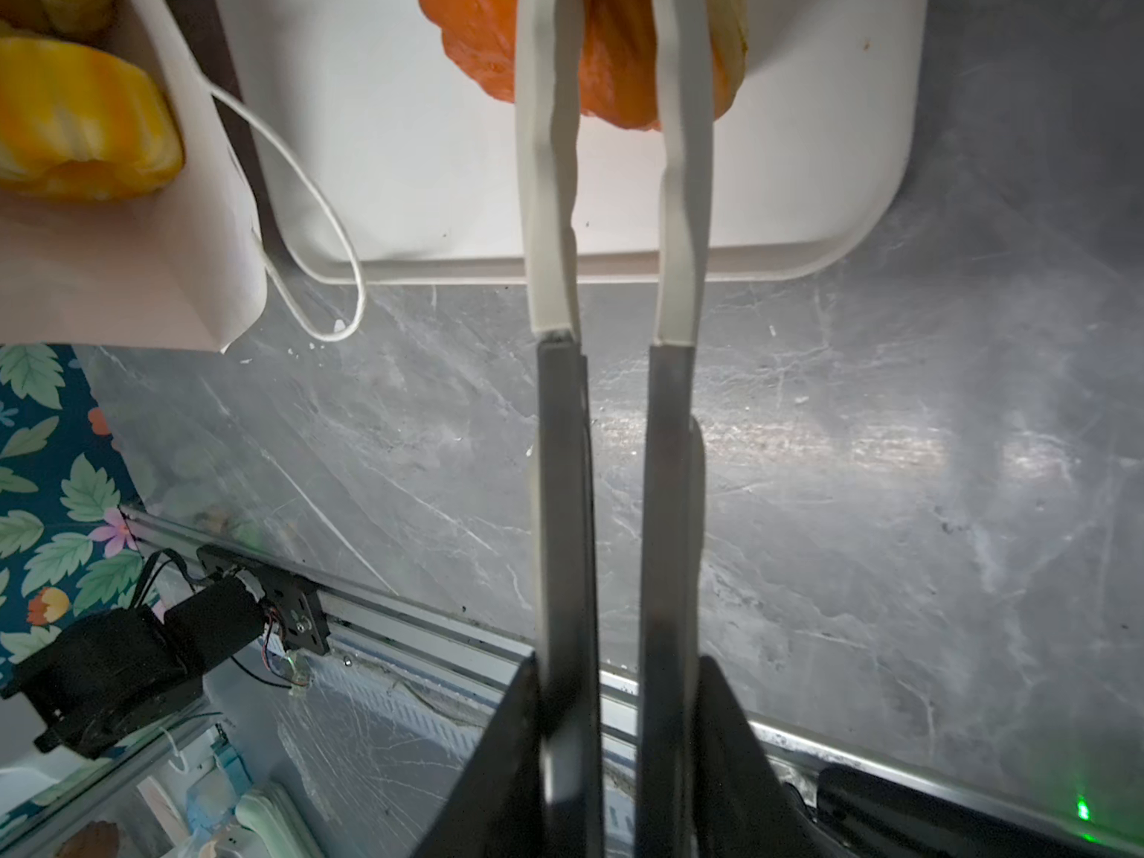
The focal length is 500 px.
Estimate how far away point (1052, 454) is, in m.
0.15
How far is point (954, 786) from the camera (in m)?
0.21
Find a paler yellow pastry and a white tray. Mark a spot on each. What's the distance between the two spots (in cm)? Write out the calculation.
Paler yellow pastry: at (54, 118), depth ~ 24.0 cm
White tray: at (401, 137), depth ~ 23.1 cm
Difference in the image plane ~ 17.1 cm
Depth difference = 24.0 - 23.1 = 0.9 cm
Straight-line distance = sqrt(difference in the image plane**2 + depth difference**2) = sqrt(17.1**2 + 0.9**2) = 17.1 cm
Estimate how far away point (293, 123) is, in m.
0.26
